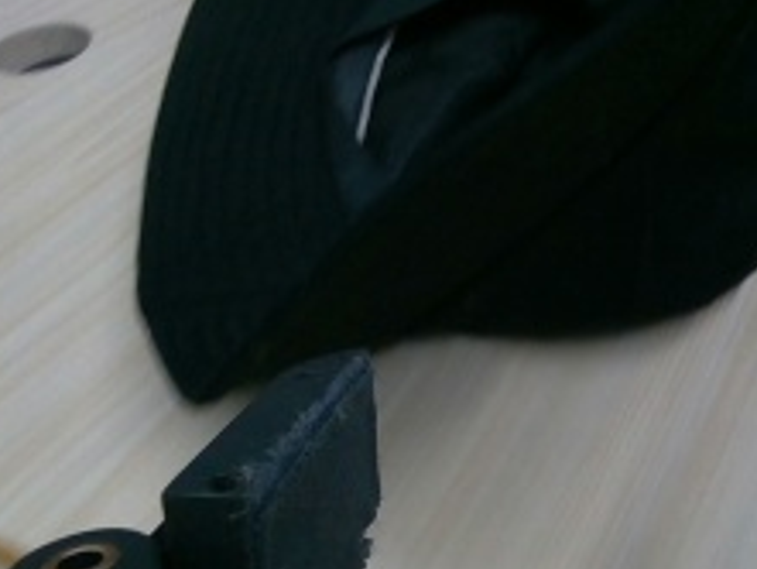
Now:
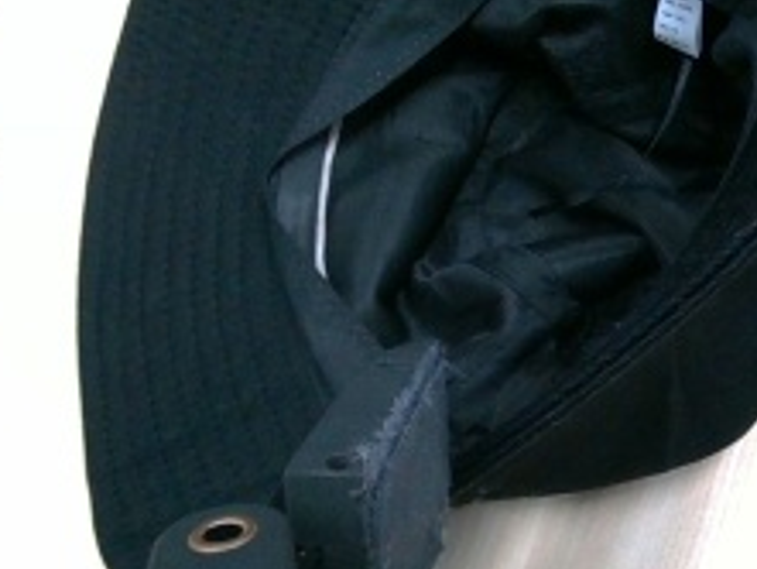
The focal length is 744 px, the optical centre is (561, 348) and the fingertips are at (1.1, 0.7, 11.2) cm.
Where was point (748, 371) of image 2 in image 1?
[718, 243]
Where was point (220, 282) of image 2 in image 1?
[274, 142]
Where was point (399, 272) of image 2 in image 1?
[427, 152]
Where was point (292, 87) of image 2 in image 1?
out of view
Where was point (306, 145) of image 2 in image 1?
[363, 40]
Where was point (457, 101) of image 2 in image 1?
[499, 33]
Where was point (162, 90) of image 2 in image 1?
out of view
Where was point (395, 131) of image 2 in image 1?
[442, 50]
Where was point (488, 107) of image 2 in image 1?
[526, 45]
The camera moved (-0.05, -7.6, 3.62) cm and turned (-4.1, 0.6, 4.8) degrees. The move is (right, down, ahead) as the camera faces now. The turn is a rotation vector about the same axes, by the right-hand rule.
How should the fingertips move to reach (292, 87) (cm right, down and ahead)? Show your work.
Match in image 1: out of view, so can't triangulate
Depth by eye ~ 27.2 cm
Right of the camera = (x - centre x) * depth / focal length = (292 - 561) * 27.2 / 744 = -9.8 cm
Down from the camera = (y - centre y) * depth / focal length = (87 - 348) * 27.2 / 744 = -9.5 cm
From the fingertips = (right, down, depth) - fingertips = (-9.8, -9.5, 27.2) - (1.1, 0.7, 11.2) = (-10.9, -10.2, 16.0) cm
Is that point where the fingertips would close? no
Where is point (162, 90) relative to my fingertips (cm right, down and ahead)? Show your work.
Match in image 1: out of view, so can't triangulate
Depth by eye ~ 25.8 cm
Right of the camera ~ -14.0 cm
Down from the camera ~ -9.0 cm
From the fingertips = (right, down, depth) - fingertips = (-14.0, -9.0, 25.8) - (1.1, 0.7, 11.2) = (-15.1, -9.7, 14.6) cm
Is that point where the fingertips would close? no
